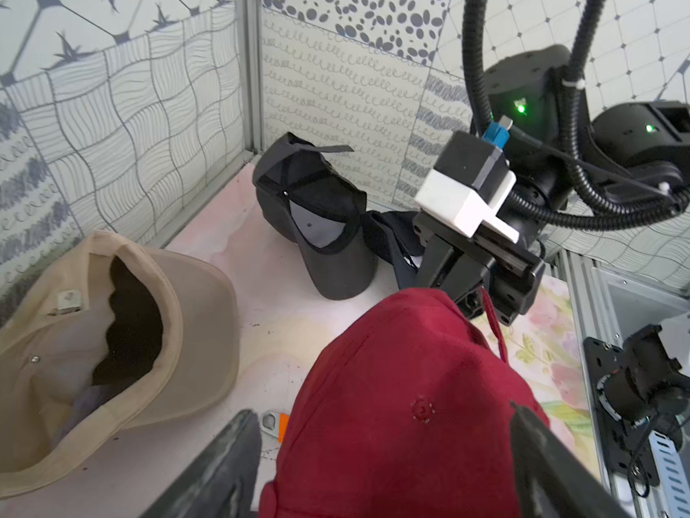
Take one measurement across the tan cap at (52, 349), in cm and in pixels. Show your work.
True size ≈ 15.0 cm
Edge pixels: (26, 294), (100, 447)
Size in the image = sqrt((100 - 26)^2 + (447 - 294)^2) = 170 px
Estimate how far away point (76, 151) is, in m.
0.394
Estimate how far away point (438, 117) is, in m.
0.650
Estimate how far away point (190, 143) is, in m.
0.583
